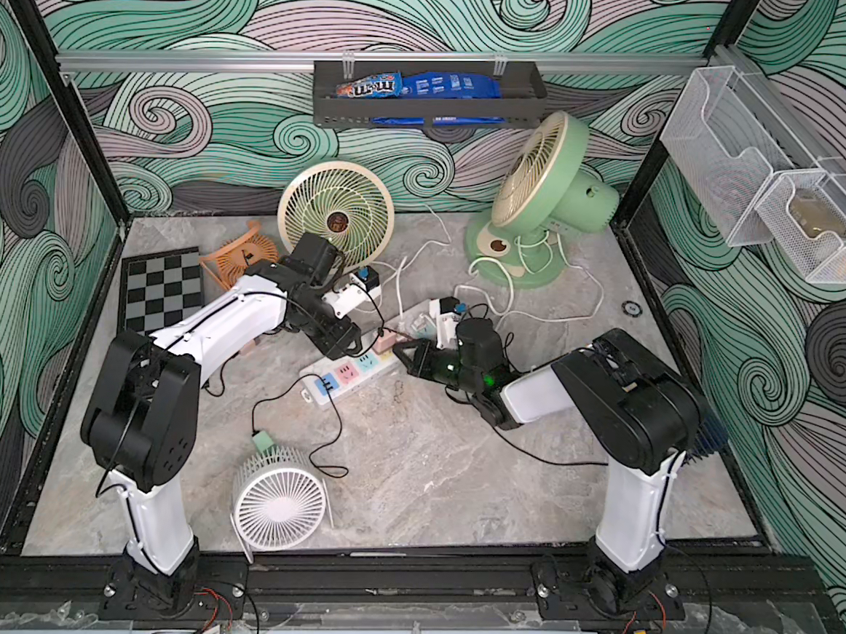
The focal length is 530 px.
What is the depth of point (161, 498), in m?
0.557
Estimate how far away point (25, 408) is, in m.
0.911
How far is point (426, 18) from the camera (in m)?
0.927
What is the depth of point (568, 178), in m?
0.870
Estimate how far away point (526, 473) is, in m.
0.855
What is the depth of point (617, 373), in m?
0.593
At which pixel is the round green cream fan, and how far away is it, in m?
(350, 207), 1.034 m
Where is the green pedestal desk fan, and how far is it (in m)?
(549, 188), 0.878 m
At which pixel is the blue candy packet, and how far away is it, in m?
(416, 86), 0.942 m
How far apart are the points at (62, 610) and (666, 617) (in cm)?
82.7
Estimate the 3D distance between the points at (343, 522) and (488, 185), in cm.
77.6
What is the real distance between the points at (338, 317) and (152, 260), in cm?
48.8
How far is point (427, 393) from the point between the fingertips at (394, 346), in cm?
10.0
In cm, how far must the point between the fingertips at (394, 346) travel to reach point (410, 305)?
10.5
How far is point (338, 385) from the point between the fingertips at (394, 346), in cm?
12.6
